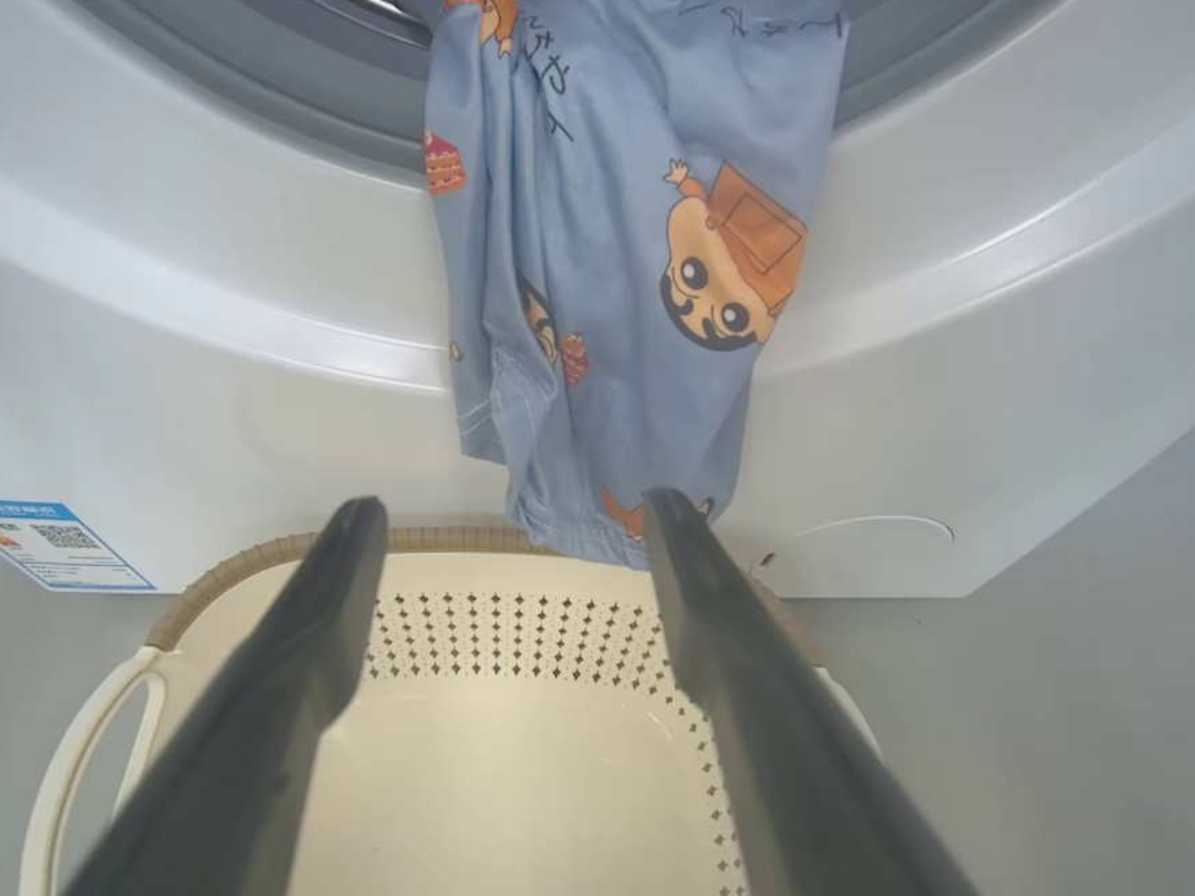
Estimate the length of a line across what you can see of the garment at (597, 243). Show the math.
Physical size ~ 10.5 cm
Opposite edges: (442, 243), (805, 243)
Size in the image = 805 - 442 = 363 px
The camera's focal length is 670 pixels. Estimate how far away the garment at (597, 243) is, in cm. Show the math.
Depth = focal length * physical size / size in the image = 670 * 10.5 / 363 = 19.4 cm
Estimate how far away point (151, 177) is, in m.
0.23
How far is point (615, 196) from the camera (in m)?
0.18
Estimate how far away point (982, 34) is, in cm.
17.8
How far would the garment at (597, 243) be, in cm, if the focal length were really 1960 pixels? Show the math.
Depth = focal length * physical size / size in the image = 1960 * 10.5 / 363 = 56.7 cm
